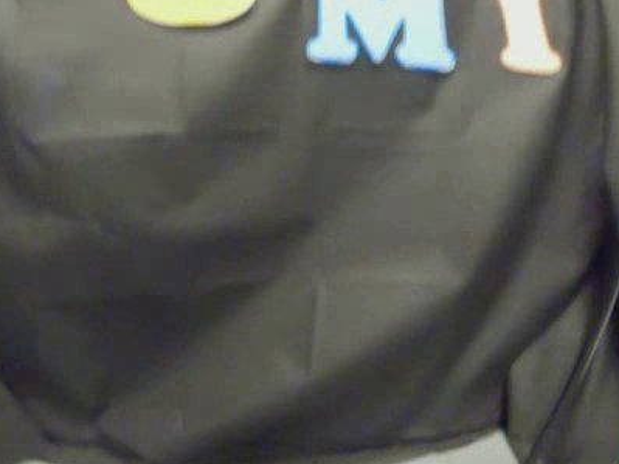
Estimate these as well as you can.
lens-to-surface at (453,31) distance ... 106.7 cm
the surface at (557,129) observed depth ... 112.4 cm
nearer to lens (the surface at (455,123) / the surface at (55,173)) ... the surface at (55,173)
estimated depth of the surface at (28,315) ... 101.9 cm
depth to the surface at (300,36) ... 101.5 cm
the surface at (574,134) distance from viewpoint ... 114.0 cm
